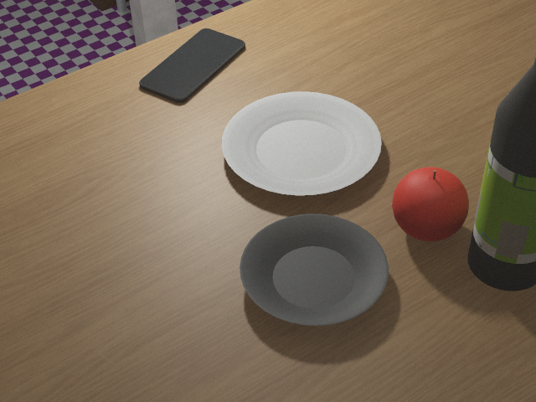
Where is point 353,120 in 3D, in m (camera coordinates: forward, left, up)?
(1.044, -0.100, 0.095)

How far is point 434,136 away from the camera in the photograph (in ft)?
3.408

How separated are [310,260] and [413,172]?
137 mm

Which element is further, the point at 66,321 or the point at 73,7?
the point at 73,7

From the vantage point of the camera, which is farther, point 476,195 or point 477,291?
point 476,195

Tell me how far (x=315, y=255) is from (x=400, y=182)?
114 millimetres

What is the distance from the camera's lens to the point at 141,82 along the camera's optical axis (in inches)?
43.81

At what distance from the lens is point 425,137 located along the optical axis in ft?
3.402

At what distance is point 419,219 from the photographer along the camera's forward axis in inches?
34.51

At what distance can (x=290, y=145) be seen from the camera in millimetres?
1027

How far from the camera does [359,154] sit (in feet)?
3.287

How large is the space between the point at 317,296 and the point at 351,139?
0.235m

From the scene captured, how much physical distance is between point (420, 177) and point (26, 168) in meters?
0.446

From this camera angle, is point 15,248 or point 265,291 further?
point 15,248

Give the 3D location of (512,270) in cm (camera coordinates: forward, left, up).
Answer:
(84.9, -23.3, -6.7)

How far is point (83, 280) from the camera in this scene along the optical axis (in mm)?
891

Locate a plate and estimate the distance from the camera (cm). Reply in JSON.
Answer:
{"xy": [314, 270], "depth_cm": 88.9}

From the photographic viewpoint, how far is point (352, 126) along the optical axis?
1.038m
